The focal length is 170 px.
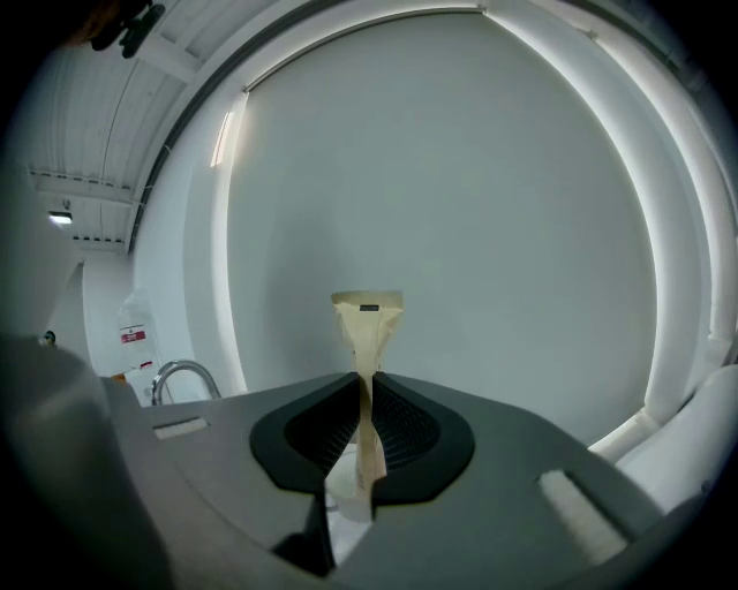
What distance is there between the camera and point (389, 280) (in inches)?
15.09

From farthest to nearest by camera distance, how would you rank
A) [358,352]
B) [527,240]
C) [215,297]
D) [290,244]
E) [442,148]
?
[215,297] → [290,244] → [442,148] → [527,240] → [358,352]

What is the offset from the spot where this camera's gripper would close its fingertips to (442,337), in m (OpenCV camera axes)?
(0.162, 0.048, 0.246)

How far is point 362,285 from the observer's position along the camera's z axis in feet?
1.314

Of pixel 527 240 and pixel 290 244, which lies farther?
pixel 290 244

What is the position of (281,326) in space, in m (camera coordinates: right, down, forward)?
(-0.258, 0.107, 0.473)

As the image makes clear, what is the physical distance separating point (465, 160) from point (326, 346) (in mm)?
572

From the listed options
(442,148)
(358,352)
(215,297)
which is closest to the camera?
(358,352)

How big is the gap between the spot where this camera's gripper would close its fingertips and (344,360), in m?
0.338

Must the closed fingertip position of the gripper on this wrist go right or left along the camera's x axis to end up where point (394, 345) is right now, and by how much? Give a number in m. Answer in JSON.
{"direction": "right", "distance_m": 0.063}

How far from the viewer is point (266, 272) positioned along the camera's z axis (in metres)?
0.488

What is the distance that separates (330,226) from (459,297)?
1.146ft

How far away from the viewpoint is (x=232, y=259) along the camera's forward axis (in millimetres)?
549

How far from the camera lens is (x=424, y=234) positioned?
0.359 metres

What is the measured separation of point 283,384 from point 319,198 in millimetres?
567

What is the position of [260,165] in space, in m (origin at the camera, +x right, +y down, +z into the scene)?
(-0.420, -0.477, 0.514)

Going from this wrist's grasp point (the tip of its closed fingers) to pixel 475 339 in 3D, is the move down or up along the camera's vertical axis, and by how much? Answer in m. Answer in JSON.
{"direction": "down", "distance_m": 0.052}

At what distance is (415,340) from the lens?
36.8 cm

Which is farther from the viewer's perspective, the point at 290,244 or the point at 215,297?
the point at 215,297

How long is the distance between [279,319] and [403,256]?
388 mm

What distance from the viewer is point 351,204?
16.01 inches

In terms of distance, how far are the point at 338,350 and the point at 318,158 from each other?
550 mm

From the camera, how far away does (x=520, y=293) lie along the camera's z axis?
0.993 ft

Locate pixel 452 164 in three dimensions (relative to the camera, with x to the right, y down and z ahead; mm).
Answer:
(193, -296, 334)

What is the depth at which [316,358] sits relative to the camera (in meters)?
0.440

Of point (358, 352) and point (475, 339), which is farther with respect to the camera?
point (475, 339)

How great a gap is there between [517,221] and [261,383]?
2.880 ft
